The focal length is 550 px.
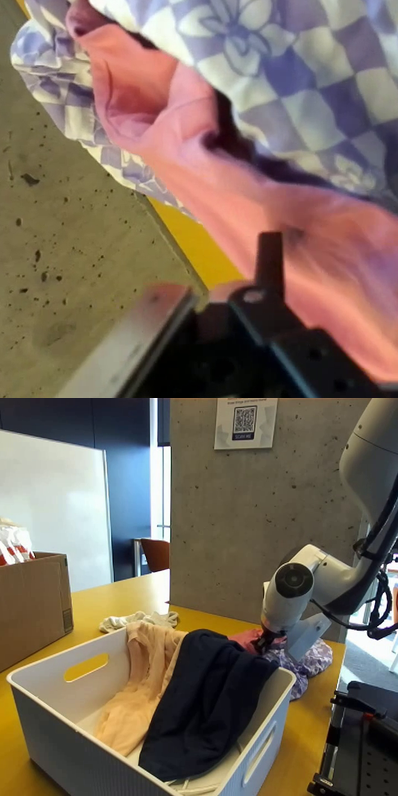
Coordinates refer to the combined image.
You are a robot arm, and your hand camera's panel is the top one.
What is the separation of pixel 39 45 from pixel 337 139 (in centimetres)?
15.4

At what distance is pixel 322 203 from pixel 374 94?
0.030 meters

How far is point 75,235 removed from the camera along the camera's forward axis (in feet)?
1.293

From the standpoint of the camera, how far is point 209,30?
0.133 meters

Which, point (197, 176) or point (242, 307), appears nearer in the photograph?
point (242, 307)

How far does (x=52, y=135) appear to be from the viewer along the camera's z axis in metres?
0.374

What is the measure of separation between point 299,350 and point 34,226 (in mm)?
308

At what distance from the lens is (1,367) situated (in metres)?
0.375

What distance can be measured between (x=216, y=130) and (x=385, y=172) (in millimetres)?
52

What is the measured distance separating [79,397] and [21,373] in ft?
1.039

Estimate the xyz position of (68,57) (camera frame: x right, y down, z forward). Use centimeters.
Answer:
(-5.3, -5.9, 24.1)

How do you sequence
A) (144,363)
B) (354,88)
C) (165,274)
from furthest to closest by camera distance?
(165,274) > (354,88) > (144,363)

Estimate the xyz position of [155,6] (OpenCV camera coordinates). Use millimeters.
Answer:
(-10, -48, 141)

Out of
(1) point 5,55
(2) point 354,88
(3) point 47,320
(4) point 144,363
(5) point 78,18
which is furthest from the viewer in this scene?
(3) point 47,320

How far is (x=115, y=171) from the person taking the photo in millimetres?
295

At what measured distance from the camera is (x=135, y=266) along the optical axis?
43.0 cm

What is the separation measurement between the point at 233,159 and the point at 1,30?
242mm

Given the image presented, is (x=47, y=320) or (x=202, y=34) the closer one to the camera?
(x=202, y=34)

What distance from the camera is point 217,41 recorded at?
13.3 cm

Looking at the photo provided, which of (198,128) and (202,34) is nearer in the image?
(202,34)

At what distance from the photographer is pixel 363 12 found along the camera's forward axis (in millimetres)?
114

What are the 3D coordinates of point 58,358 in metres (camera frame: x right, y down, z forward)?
(-0.096, 0.112, 0.400)

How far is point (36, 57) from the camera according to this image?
0.242 meters
